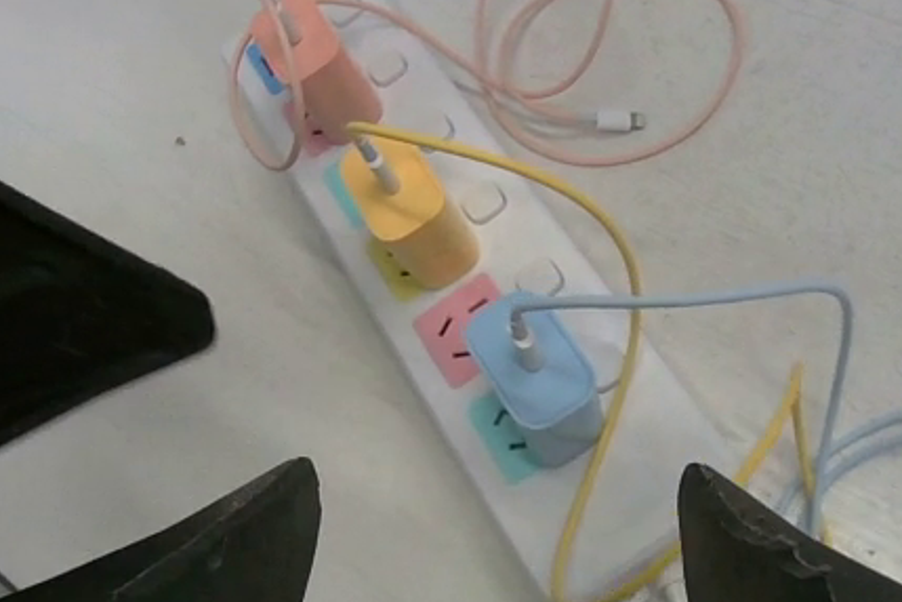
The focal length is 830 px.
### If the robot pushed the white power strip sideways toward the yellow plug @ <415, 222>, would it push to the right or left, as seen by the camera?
left

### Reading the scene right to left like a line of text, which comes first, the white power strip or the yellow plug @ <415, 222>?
the white power strip

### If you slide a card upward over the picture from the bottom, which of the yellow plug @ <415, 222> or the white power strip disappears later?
the yellow plug

